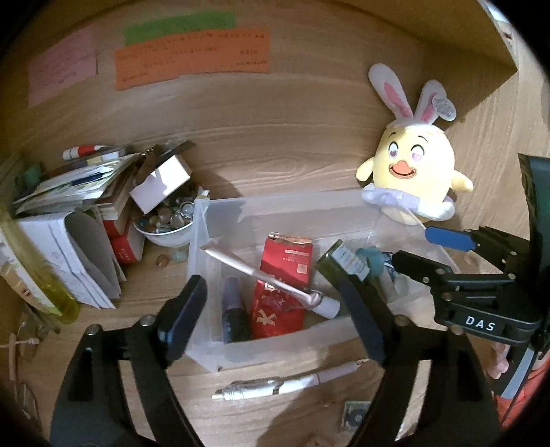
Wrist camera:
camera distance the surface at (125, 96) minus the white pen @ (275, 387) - 5 centimetres
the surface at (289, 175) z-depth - 35 centimetres
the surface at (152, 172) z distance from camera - 20 centimetres
